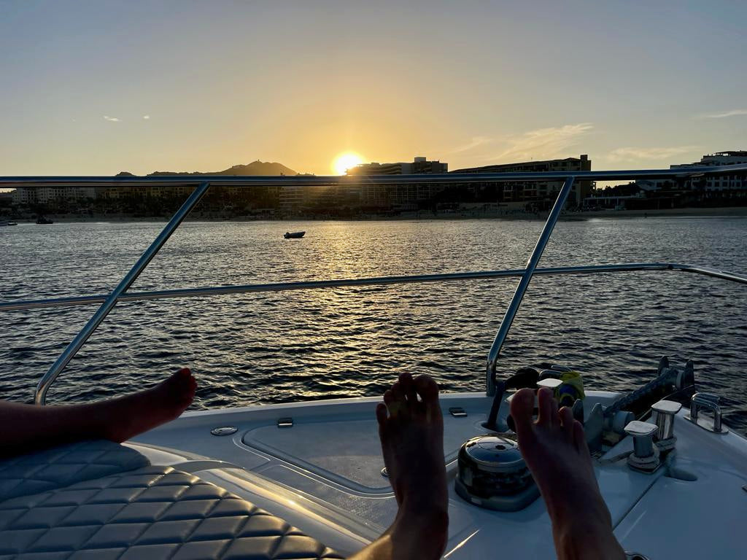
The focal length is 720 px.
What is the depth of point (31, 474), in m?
1.274
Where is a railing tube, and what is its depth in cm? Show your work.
Location: (116, 294)
Endpoints: (33, 400), (207, 182)
Size in the image = √((207 − 33)² + (400 − 182)²) = 279 px
Physical size ≈ 69.2 cm
Depth = focal length × physical size ÷ size in the image = 720 × 69.2 ÷ 279 = 178.6 cm
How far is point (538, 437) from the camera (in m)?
1.543
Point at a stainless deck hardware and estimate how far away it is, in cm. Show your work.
Location: (643, 446)
Endpoints: (639, 421), (647, 472)
Size in the image = √((647 − 639)² + (472 − 421)²) = 52 px
Physical size ≈ 12.6 cm
Depth = focal length × physical size ÷ size in the image = 720 × 12.6 ÷ 52 = 174.5 cm
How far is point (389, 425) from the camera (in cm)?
168.9
